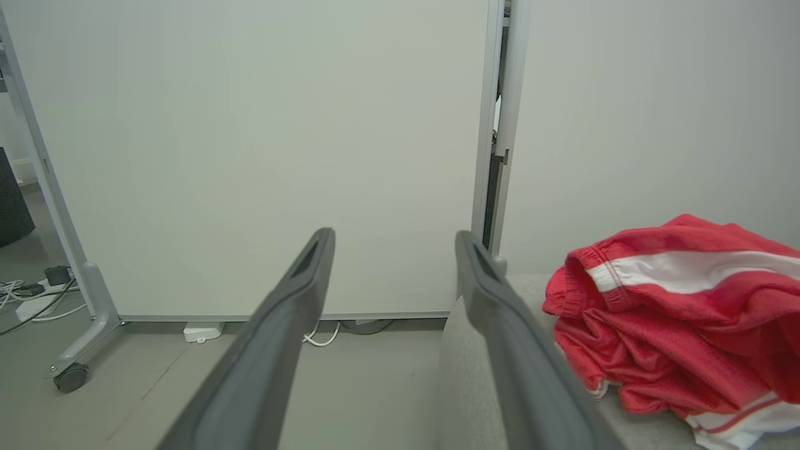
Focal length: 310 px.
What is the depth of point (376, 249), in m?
0.747
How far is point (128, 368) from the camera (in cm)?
74.4
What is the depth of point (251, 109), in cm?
62.6
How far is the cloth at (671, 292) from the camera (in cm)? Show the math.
Actual size ≈ 14.7 cm
Opposite edges: (671, 220), (671, 410)
Size in pixels = 410 - 220 = 190 px
Depth = focal length * actual size / size in pixels = 310 * 14.7 / 190 = 24.0 cm
